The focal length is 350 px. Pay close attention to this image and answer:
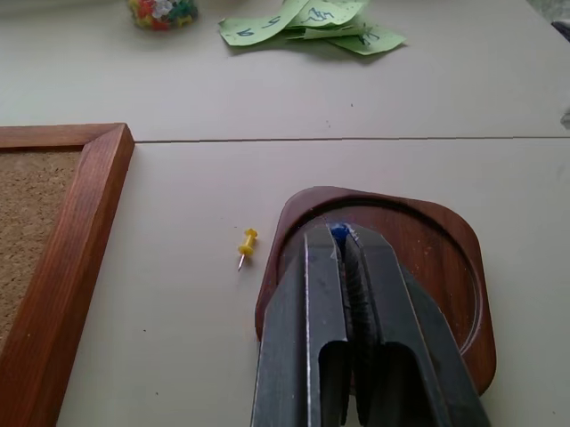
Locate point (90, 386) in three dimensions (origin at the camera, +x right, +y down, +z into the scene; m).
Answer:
(-0.074, 0.067, 0.134)

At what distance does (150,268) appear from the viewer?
0.17m

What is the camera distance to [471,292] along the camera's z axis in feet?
0.50

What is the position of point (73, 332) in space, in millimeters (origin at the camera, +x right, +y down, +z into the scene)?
(-84, 48, 141)

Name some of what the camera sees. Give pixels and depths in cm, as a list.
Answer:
- blue pushpin (337,231): 8.8 cm
- tray (444,258): 16.3 cm
- yellow pin (247,245): 17.3 cm

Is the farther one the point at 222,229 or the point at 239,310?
the point at 222,229

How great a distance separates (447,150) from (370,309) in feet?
0.65

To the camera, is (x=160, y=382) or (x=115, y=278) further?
(x=115, y=278)

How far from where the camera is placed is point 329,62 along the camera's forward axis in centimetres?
28.8

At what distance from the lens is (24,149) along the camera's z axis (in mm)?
187

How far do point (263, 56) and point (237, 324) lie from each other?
0.23 meters

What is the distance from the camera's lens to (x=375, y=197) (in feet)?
0.59

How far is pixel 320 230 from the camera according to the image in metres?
0.09

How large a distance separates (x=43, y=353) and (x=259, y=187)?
0.12 m

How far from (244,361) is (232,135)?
0.14 metres

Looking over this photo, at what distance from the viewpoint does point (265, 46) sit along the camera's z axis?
0.30m

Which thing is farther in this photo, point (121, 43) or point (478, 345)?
point (121, 43)

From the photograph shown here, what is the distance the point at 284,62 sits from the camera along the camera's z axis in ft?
0.94
